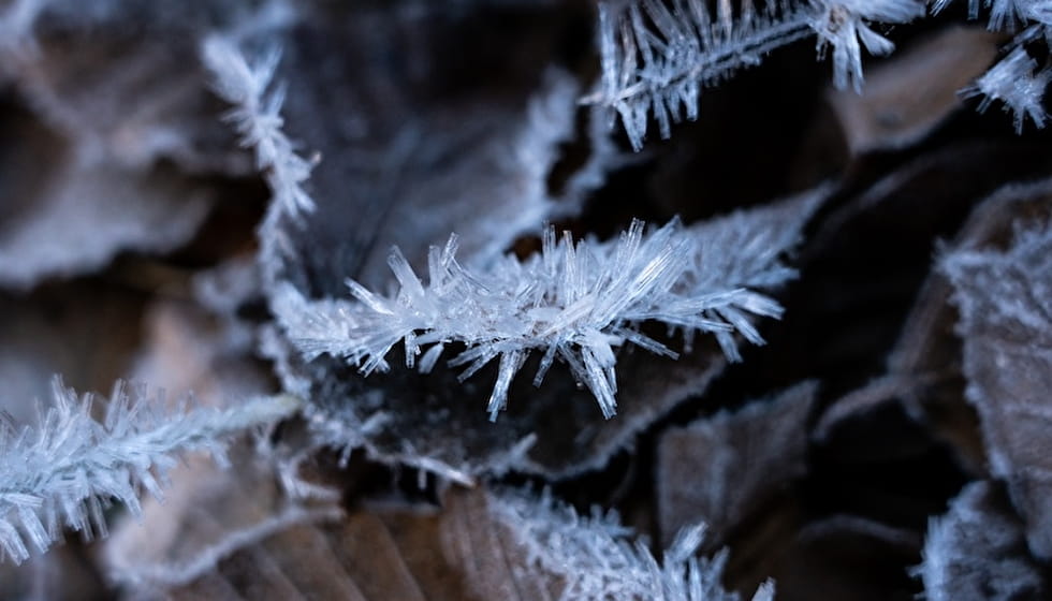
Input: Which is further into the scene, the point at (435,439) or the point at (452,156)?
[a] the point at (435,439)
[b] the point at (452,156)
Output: b
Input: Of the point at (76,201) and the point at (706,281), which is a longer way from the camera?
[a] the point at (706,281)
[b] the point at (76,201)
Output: b
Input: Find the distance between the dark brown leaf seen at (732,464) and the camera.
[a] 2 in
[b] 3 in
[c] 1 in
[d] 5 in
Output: d
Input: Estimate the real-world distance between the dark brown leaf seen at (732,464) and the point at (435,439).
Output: 1 in
